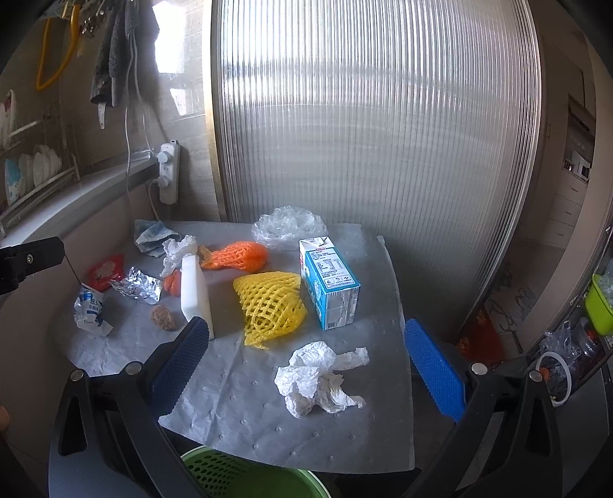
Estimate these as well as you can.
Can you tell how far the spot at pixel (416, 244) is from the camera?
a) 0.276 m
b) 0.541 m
b
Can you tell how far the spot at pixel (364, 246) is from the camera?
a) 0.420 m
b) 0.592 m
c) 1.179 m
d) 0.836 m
a
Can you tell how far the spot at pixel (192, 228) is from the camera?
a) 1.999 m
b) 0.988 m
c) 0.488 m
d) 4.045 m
c
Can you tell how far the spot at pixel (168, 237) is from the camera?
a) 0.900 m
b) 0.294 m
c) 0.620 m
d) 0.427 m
d
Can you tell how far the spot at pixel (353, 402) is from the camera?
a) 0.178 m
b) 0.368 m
a
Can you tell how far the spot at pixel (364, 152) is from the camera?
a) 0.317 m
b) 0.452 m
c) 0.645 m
b
